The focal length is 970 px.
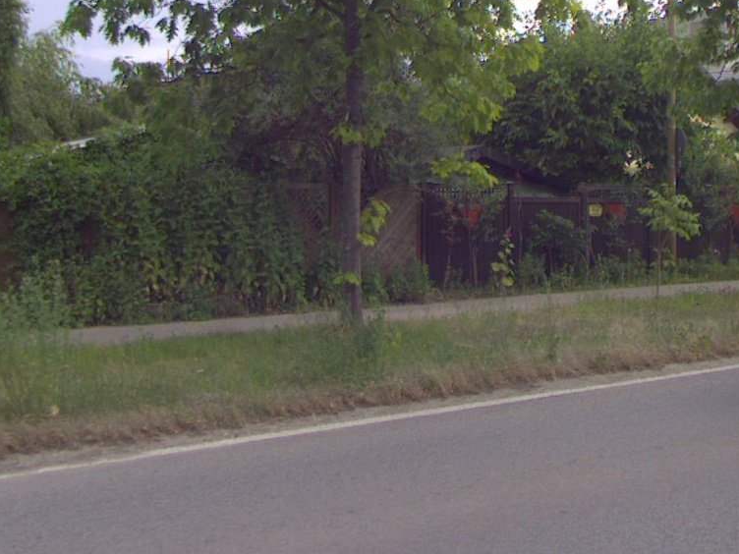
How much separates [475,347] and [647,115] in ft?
47.8

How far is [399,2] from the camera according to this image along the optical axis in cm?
1007

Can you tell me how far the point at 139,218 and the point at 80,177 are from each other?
1.04 metres

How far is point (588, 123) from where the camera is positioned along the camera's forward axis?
1967 centimetres

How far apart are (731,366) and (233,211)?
27.7 feet

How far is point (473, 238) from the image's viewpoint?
701 inches

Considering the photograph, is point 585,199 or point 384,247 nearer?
point 384,247

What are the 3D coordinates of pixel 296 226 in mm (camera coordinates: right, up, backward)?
(-1158, 773, -15298)

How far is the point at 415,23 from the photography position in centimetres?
955

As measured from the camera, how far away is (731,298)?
11807mm

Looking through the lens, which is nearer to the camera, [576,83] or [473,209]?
[473,209]

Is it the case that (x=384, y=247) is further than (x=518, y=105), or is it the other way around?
(x=518, y=105)

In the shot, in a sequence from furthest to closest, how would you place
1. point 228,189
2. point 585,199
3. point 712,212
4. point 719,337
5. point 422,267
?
point 712,212 → point 585,199 → point 422,267 → point 228,189 → point 719,337

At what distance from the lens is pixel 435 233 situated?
17.4 metres

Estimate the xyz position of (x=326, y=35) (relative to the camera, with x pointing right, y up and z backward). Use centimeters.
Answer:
(-53, 284, -1165)

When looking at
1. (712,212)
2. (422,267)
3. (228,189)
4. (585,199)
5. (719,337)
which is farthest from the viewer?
(712,212)

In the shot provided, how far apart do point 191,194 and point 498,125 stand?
986 cm

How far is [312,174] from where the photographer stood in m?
15.9

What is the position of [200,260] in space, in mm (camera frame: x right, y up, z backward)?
(-2530, 236, -14470)

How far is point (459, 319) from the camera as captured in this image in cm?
1049

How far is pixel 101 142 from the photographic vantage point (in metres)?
14.4

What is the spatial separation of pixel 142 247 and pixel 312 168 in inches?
135

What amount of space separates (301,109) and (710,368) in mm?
8290
